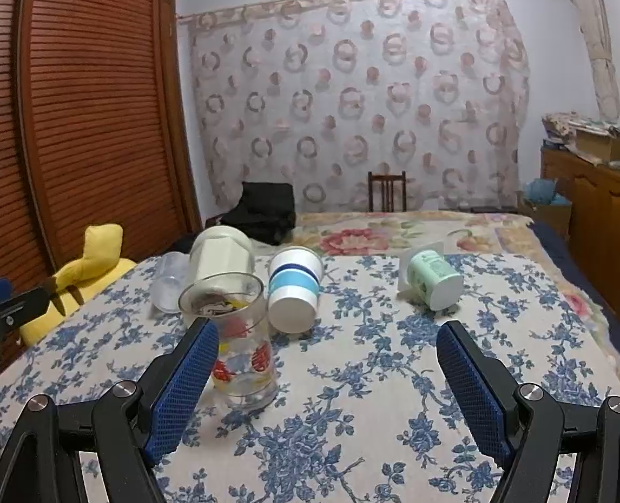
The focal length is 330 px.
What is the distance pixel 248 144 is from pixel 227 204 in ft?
1.56

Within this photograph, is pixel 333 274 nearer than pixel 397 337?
No

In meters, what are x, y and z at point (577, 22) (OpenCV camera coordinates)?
(1.776, -1.512, 1.261)

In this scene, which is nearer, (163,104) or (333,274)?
(333,274)

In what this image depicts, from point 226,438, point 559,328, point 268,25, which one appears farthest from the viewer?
point 268,25

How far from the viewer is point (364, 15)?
167.0cm

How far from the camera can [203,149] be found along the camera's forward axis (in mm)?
2249

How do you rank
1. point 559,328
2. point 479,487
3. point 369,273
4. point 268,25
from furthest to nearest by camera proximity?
point 268,25
point 369,273
point 559,328
point 479,487

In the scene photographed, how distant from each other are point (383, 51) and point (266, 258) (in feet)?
5.92

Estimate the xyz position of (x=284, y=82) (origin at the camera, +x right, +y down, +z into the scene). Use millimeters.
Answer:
(-177, -1083, 1952)

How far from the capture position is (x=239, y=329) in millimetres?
216

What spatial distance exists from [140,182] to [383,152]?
1461 mm

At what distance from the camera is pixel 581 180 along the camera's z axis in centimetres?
129.8

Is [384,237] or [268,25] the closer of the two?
[384,237]

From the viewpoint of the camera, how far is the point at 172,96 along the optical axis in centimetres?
131.0

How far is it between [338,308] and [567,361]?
0.26 metres

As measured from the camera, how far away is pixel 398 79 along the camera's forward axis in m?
1.80

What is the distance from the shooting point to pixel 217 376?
23.4 cm

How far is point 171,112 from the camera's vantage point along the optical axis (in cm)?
127.2

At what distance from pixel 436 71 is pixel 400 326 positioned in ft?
6.34

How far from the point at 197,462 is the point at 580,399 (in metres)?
0.31

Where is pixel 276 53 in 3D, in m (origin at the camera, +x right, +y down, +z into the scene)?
(-0.231, -1.276, 1.881)

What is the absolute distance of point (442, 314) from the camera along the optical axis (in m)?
0.34
